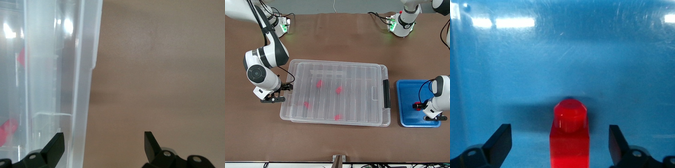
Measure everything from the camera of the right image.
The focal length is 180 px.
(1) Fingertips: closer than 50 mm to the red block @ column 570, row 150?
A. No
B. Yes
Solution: B. Yes
